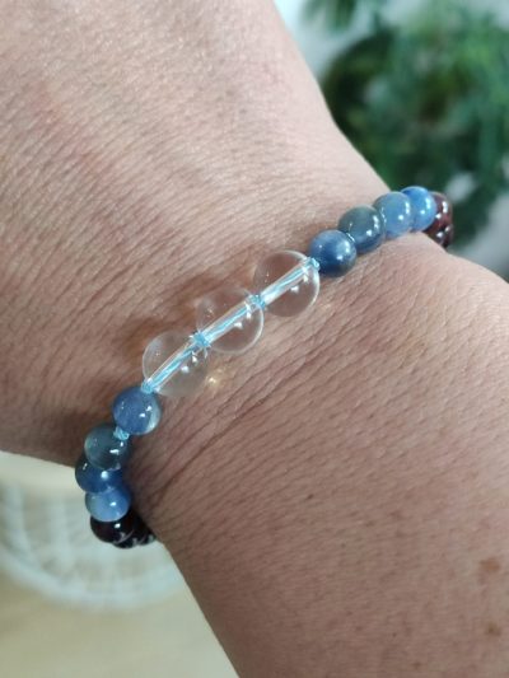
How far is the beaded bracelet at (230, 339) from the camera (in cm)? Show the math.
Edges: (90, 527), (428, 189)
True size: about 7.5 cm
Size in the image = sqrt((428 - 90)^2 + (527 - 189)^2) = 478 px
Focal length: about 510 px
Depth = focal length * true size / size in the image = 510 * 7.5 / 478 = 8.0 cm
